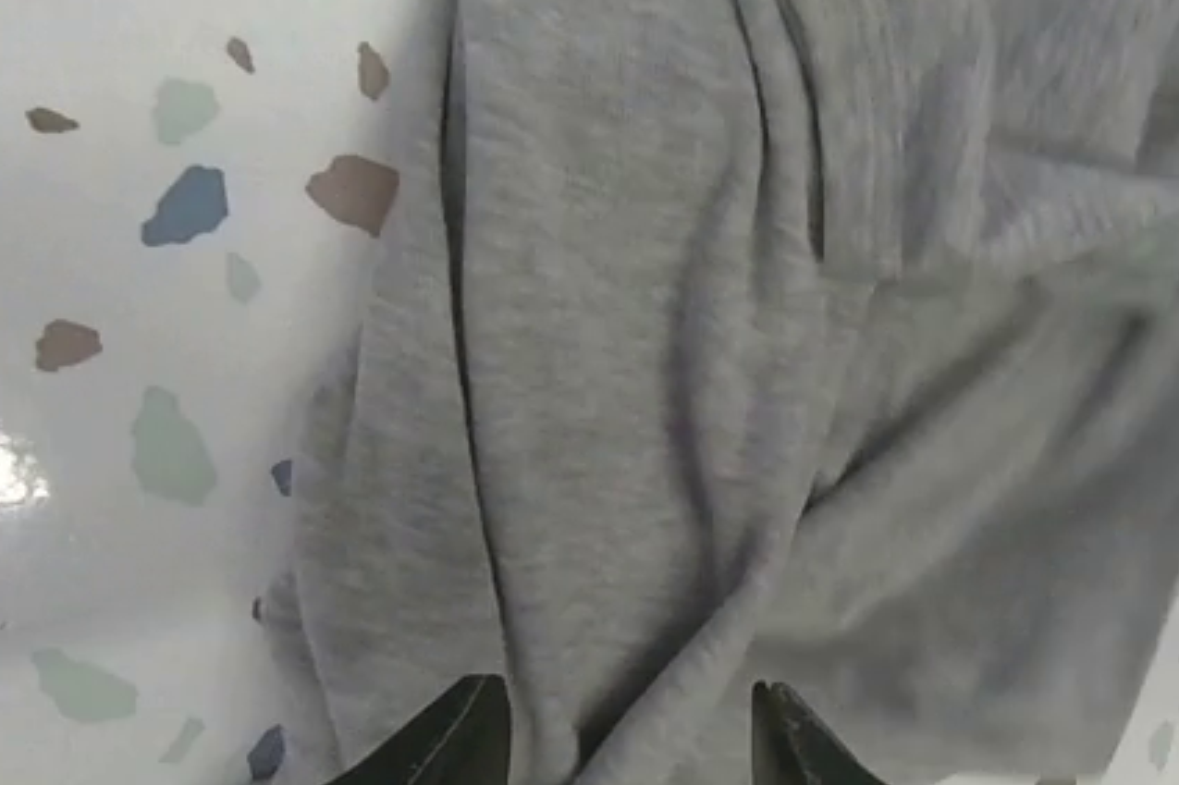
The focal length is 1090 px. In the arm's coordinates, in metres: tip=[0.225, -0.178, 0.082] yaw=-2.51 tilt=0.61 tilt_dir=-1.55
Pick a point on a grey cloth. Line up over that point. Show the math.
Grey cloth: at (830, 237)
Spot straight below the gripper: (509, 532)
Gap right in the picture ~ 0.065 m
Gap up in the picture ~ 0.053 m
Picture right, in the arm's axes = (cos(yaw), sin(yaw)) = (cos(-2.51), sin(-2.51)) = (-0.807, -0.590)
Picture up, in the arm's axes = (-sin(yaw), cos(yaw)) = (0.590, -0.807)
Move = gap right * picture right + gap up * picture up = 0.065 * (-0.807, -0.590) + 0.053 * (0.590, -0.807) = (-0.021, -0.081) m
Target = tip + move = (0.225, -0.178) + (-0.021, -0.081) = (0.204, -0.259) m
Distance to move = sqrt((-0.021)**2 + (-0.081)**2) = 0.084 m
Lined up already (within 0.02 m)? 0.084 >= 0.02, so no
